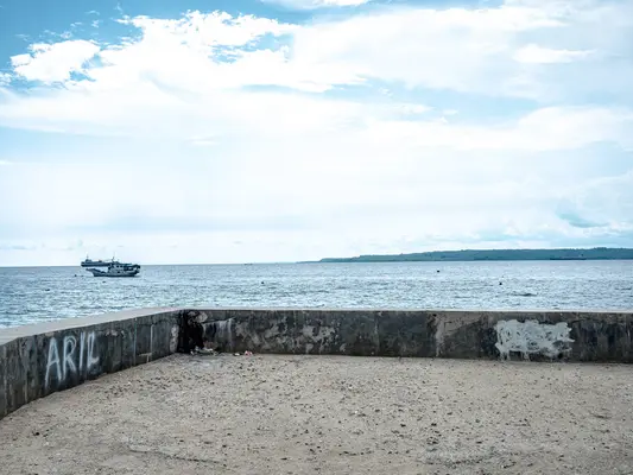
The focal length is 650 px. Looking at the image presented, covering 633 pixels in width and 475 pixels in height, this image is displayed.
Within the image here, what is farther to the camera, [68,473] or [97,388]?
[97,388]

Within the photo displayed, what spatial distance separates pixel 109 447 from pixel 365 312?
13.6 feet

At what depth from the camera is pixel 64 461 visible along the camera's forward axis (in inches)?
167

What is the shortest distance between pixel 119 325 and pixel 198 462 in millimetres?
3221

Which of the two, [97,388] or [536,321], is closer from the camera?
[97,388]

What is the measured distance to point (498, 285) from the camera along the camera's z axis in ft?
257

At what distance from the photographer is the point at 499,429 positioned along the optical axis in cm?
491

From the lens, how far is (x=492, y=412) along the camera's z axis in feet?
17.6

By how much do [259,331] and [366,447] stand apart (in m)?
3.98

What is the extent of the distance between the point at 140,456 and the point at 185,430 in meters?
0.61

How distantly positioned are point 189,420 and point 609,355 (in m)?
4.90

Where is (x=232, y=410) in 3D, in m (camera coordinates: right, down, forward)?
(-0.72, 1.47, 5.50)

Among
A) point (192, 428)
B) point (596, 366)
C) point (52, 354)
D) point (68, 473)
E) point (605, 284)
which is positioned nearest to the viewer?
point (68, 473)

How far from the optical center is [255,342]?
329 inches

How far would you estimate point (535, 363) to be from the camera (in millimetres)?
7423

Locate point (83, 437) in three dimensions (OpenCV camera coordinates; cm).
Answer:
(-171, 147, 473)

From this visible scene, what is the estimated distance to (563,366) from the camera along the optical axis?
23.7ft

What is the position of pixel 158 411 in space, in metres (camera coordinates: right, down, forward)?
(-1.33, 1.47, 5.45)

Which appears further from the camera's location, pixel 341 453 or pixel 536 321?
pixel 536 321

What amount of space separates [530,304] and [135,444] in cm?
4742

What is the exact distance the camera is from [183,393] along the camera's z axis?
19.9 ft

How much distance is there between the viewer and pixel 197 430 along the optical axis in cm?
491

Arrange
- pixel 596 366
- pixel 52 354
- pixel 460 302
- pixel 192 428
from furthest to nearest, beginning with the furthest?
pixel 460 302
pixel 596 366
pixel 52 354
pixel 192 428
